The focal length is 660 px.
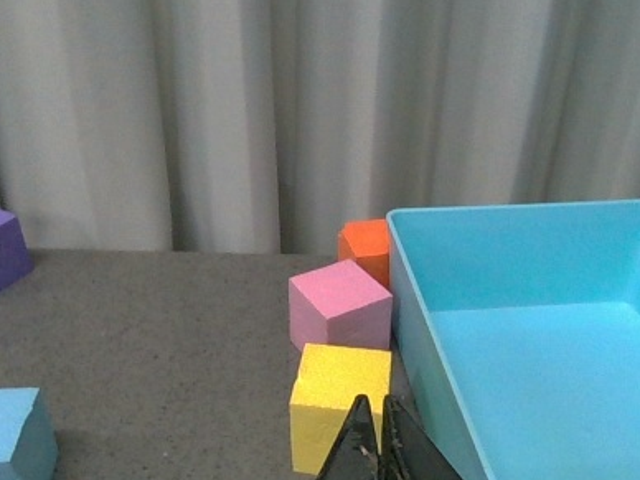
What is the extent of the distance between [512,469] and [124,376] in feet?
0.956

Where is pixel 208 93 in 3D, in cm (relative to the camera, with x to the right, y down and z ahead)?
(-10.1, -13.2, 59.5)

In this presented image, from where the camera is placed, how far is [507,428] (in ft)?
1.505

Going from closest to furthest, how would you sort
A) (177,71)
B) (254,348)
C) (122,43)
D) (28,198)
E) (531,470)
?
(531,470)
(254,348)
(122,43)
(177,71)
(28,198)

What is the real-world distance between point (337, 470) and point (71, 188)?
623mm

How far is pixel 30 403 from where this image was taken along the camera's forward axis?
38.6cm

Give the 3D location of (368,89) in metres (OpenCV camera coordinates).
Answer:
(0.044, -0.136, 0.604)

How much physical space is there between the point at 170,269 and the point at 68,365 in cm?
15.2

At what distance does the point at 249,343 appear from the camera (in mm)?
539

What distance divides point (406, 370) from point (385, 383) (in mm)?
97

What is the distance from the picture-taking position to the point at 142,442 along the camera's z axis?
1.456 ft

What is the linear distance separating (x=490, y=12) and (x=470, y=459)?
0.410m

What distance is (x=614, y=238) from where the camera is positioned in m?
0.563

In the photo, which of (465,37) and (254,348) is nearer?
(254,348)

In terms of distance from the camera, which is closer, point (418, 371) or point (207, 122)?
point (418, 371)

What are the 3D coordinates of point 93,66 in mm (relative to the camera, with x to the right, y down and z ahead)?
(-197, -150, 570)

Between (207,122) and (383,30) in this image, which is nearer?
(383,30)

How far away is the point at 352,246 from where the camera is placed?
565 mm

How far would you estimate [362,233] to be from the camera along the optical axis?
0.583 m

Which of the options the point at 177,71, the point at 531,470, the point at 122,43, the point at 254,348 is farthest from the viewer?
the point at 177,71

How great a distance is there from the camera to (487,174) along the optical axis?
2.136 feet

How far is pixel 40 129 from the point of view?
62.1 centimetres

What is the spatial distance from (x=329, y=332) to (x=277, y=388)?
2.43 inches
